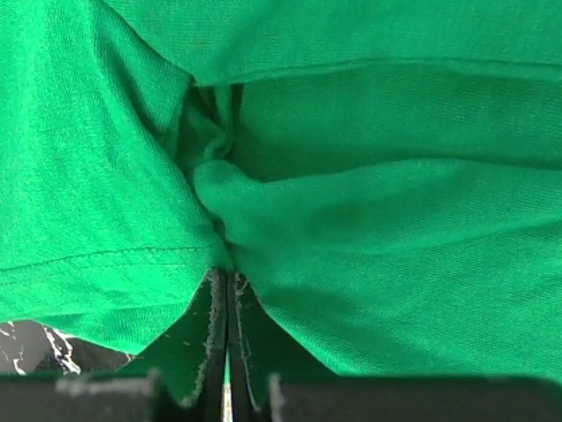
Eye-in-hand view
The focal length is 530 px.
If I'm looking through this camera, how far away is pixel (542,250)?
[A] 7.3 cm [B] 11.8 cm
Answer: B
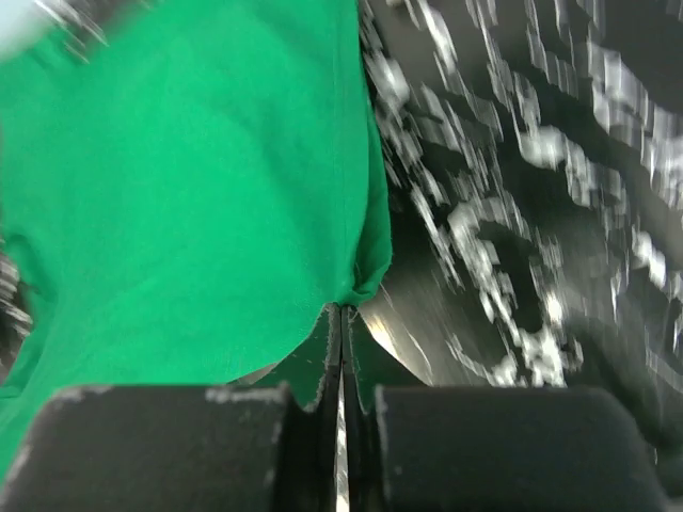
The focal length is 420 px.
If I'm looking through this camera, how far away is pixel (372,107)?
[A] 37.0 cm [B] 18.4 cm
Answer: A
